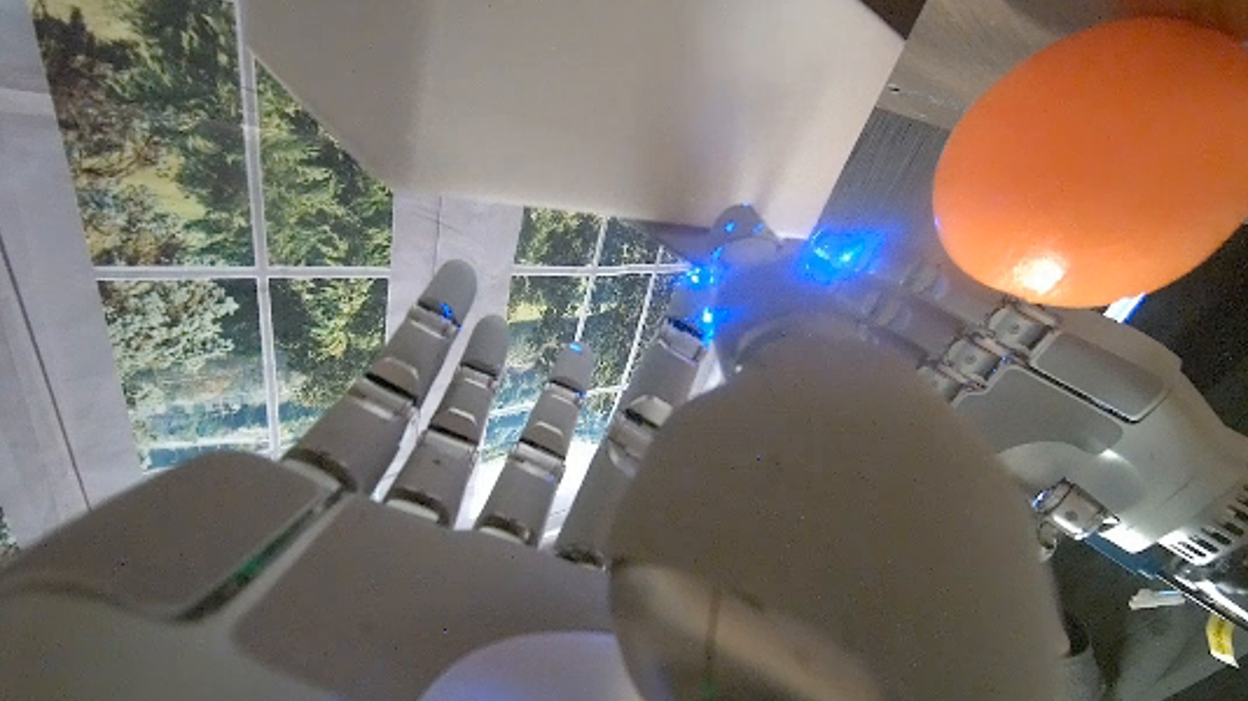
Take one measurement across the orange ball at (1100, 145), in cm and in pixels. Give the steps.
True size: about 6.8 cm
Edges: (1052, 48), (1169, 282)
Size in pixels = sqrt((1169 - 1052)^2 + (282 - 48)^2) = 262 px
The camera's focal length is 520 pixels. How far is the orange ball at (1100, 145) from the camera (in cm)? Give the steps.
Distance from the camera = focal length * true size / size in pixels = 520 * 6.8 / 262 = 13.5 cm
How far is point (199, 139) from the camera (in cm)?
39.4
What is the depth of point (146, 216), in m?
0.400
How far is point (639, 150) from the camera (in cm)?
11.7
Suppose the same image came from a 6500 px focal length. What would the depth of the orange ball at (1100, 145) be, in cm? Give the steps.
Distance from the camera = focal length * true size / size in pixels = 6500 * 6.8 / 262 = 168.7 cm
